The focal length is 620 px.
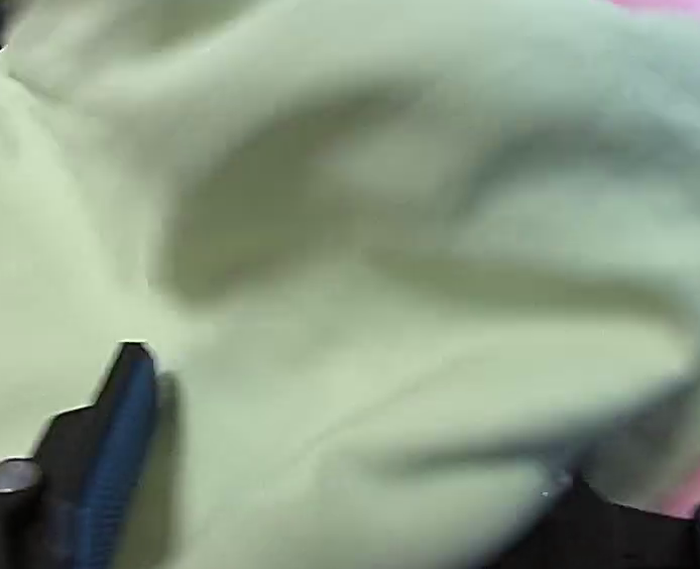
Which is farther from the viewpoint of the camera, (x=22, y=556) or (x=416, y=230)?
(x=416, y=230)

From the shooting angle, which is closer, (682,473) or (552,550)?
(552,550)

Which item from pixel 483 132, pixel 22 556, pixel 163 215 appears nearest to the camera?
pixel 22 556

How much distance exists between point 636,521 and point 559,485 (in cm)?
1.3

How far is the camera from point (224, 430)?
9.8 centimetres

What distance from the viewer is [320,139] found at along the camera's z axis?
0.093 meters

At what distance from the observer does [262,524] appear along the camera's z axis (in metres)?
0.076

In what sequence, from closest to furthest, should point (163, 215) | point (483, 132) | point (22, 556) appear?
point (22, 556) < point (483, 132) < point (163, 215)

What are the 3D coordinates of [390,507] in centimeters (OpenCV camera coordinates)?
(0.6, 2.8, 7.5)

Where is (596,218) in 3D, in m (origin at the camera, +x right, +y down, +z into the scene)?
(0.036, -0.009, 0.085)

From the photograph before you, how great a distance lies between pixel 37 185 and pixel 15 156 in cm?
1.6

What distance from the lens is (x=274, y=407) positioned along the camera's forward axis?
97mm

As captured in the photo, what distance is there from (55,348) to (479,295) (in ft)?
0.270

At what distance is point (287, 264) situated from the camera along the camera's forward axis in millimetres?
101

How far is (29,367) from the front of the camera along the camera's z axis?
0.113 m

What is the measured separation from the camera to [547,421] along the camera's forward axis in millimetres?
77

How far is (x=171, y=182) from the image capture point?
0.104 m

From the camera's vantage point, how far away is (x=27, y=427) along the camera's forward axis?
0.351 ft

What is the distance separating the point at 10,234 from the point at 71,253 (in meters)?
0.021

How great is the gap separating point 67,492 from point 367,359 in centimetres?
4.7

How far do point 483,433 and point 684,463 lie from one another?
0.154ft

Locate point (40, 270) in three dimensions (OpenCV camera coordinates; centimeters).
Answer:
(-6.7, -0.2, 12.3)

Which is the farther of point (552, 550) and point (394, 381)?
point (394, 381)
